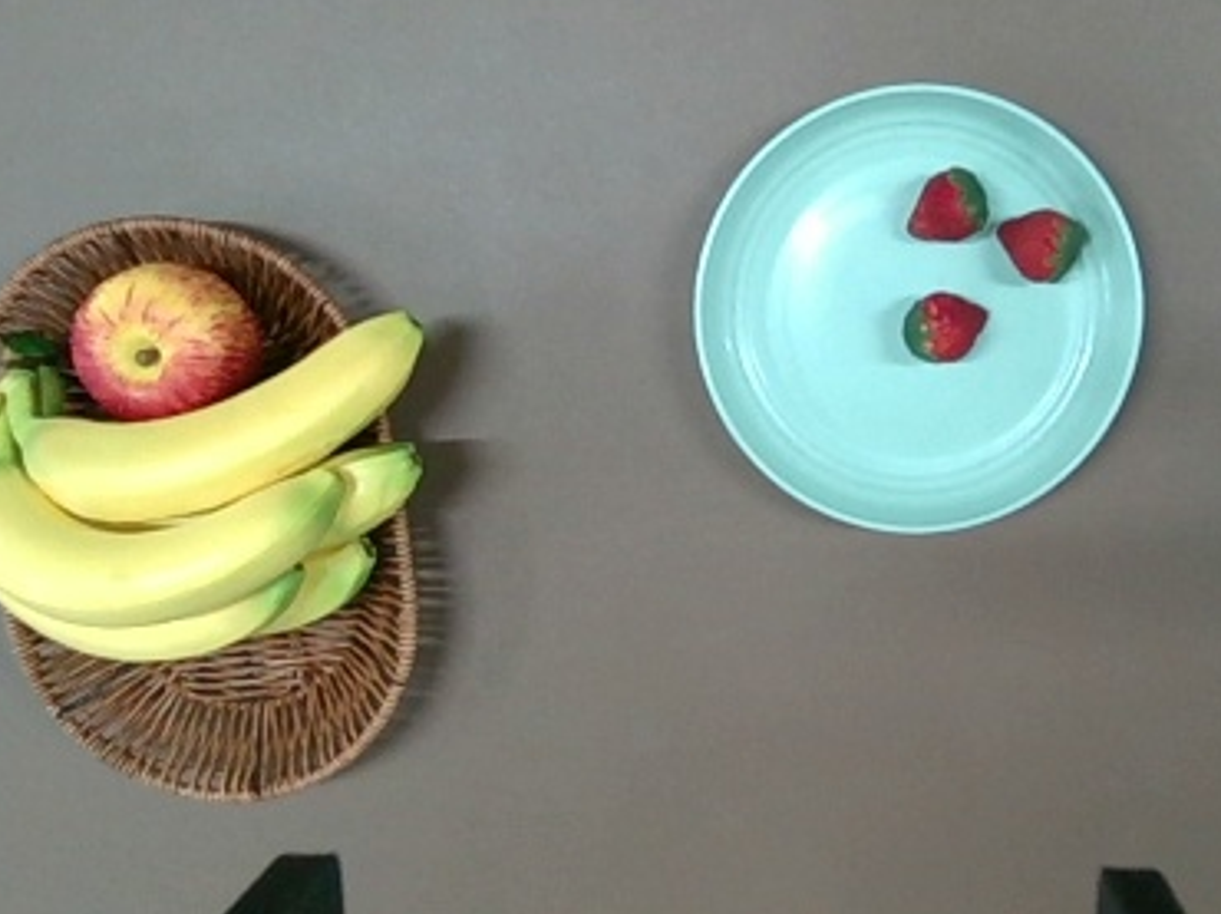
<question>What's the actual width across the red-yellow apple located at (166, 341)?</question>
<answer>7.5 cm</answer>
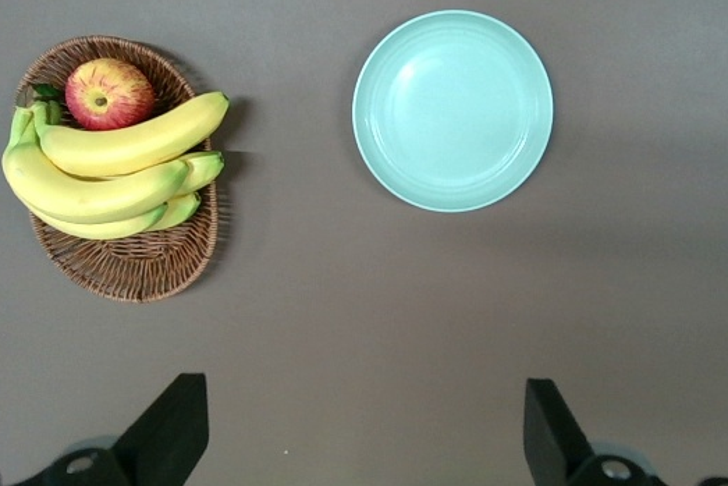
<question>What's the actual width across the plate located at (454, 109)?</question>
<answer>19.8 cm</answer>
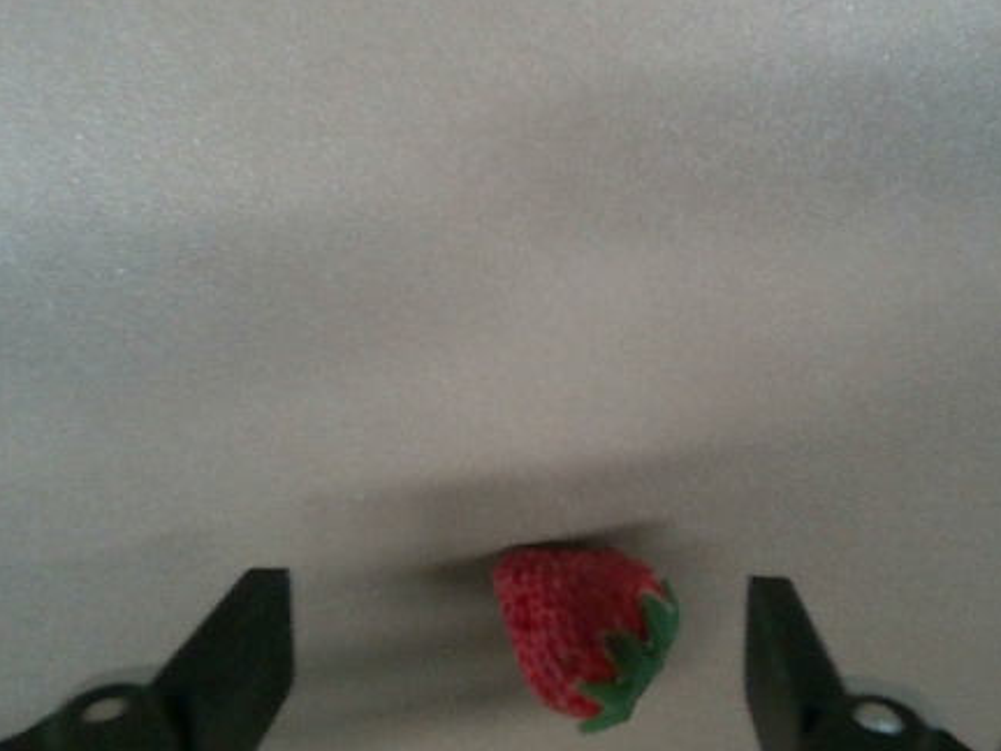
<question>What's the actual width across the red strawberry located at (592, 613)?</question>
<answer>3.6 cm</answer>
